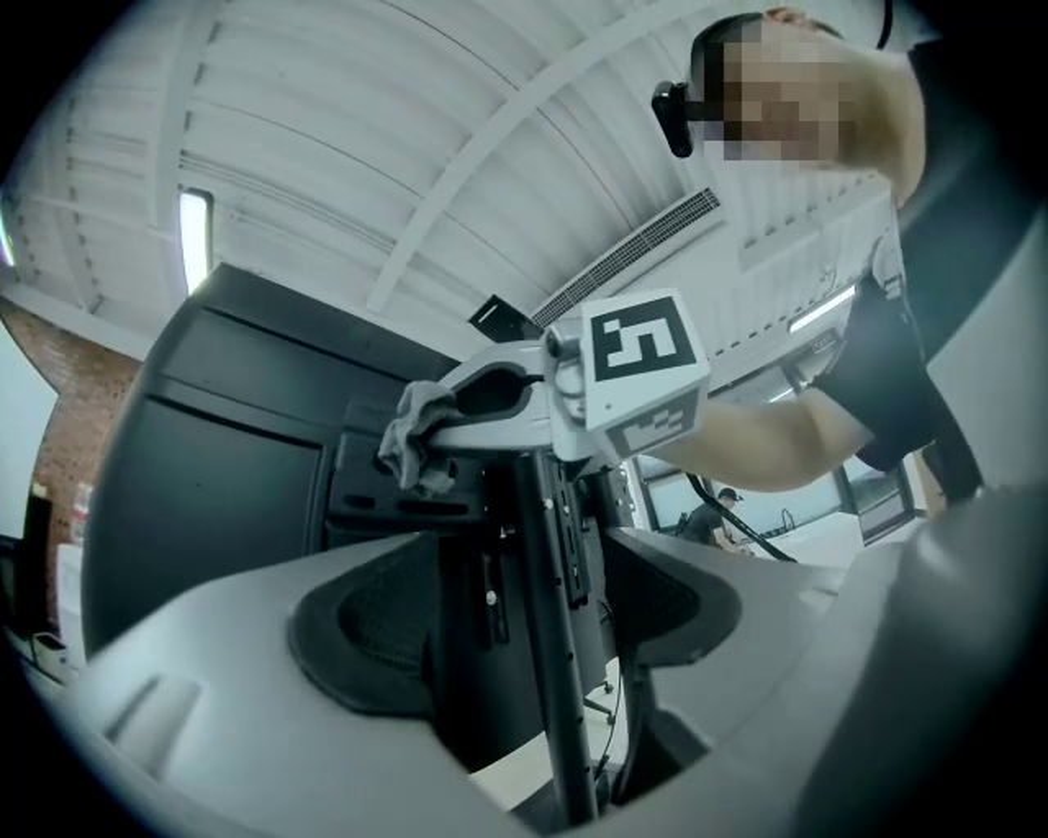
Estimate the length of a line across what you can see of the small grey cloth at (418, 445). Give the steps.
True size ≈ 7.3 cm
Edges: (413, 490), (426, 381)
Size in the image = √((426 − 413)² + (490 − 381)²) = 110 px
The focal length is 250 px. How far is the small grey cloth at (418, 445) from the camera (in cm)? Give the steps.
Distance = focal length × true size / size in the image = 250 × 7.3 / 110 = 16.6 cm
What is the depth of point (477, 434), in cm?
16.5
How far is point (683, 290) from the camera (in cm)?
143.2
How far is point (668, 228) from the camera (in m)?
1.06
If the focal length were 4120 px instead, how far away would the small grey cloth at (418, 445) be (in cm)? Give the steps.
Distance = focal length × true size / size in the image = 4120 × 7.3 / 110 = 273.4 cm
